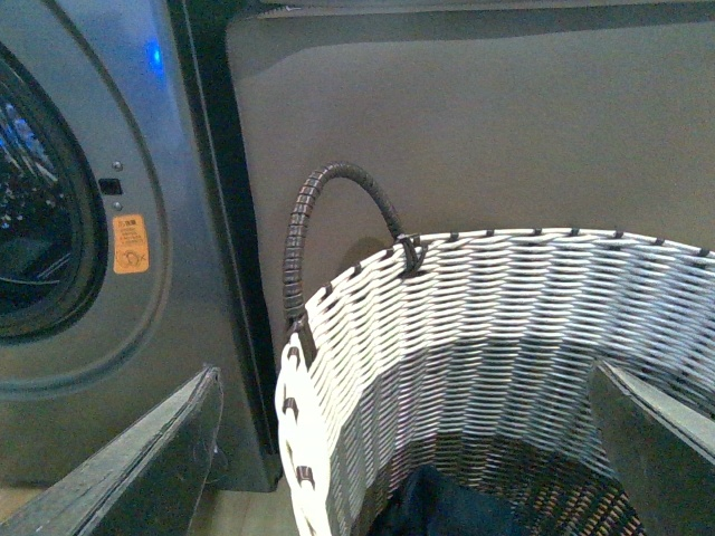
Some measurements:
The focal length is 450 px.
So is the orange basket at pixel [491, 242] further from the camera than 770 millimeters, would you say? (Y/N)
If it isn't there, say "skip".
skip

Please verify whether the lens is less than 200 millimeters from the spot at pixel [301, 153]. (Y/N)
N.

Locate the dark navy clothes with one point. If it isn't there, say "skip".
[448, 507]

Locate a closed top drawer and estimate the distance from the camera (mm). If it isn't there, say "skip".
skip

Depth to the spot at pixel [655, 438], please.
78 millimeters.

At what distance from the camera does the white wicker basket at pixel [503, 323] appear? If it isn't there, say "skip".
393 millimeters.

